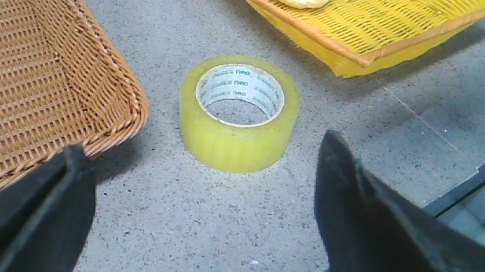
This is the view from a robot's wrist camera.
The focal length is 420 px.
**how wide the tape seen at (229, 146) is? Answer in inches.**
4.1 in

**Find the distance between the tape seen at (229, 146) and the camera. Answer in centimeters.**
36.3 cm

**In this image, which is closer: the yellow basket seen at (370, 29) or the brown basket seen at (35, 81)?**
the brown basket

